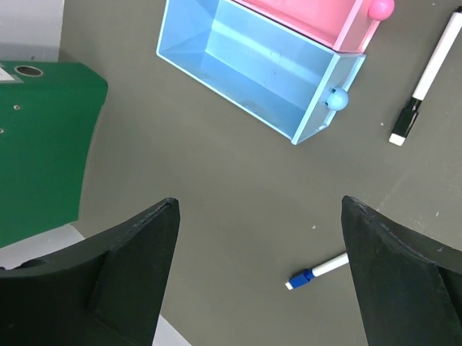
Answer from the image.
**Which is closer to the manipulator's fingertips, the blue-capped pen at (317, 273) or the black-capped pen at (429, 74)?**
The black-capped pen is the nearer one.

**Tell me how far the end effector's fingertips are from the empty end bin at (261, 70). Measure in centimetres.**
Something like 21.2 cm.

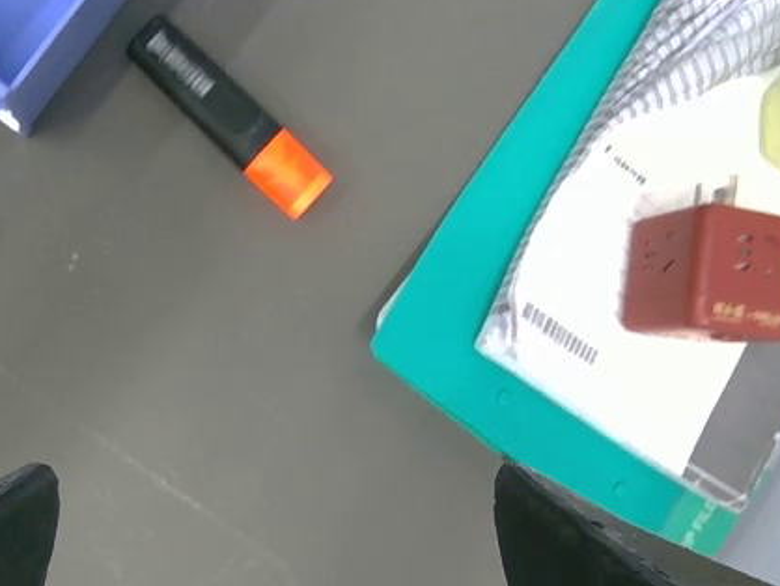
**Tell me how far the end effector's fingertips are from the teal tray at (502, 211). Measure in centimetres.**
Something like 26.9 cm.

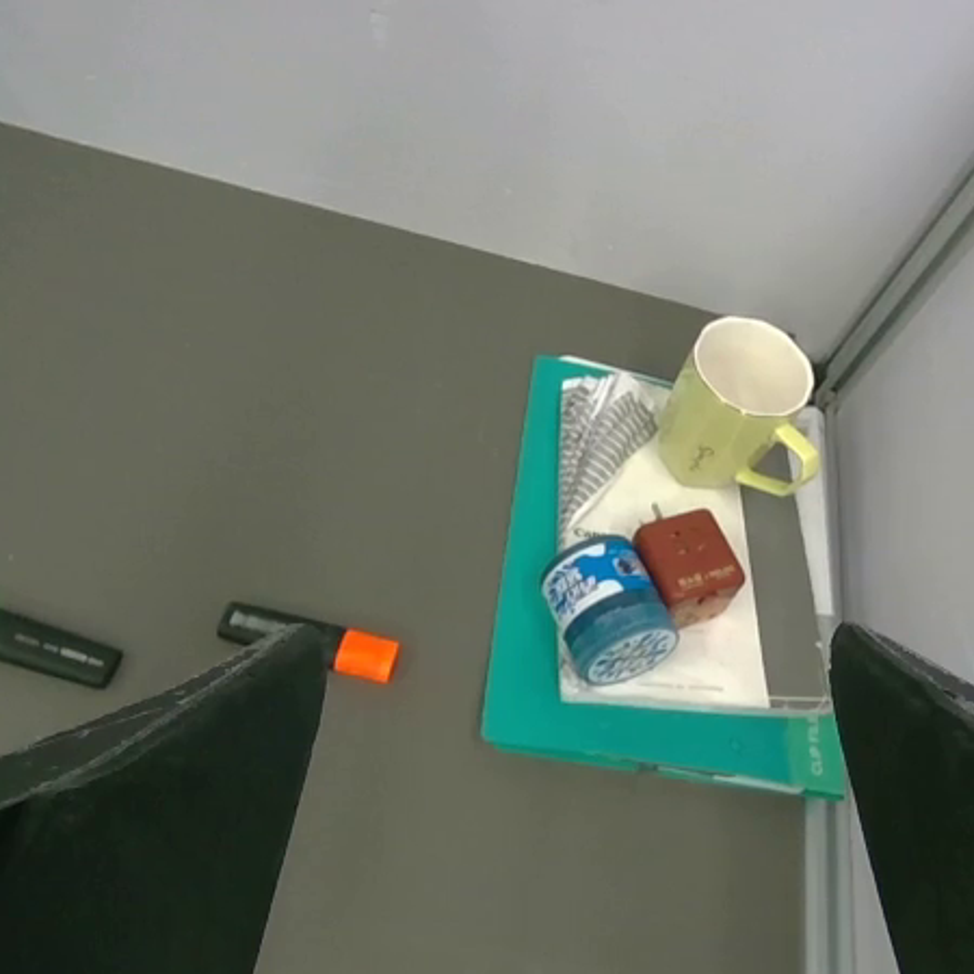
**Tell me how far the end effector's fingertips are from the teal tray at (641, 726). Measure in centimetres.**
Something like 40.0 cm.

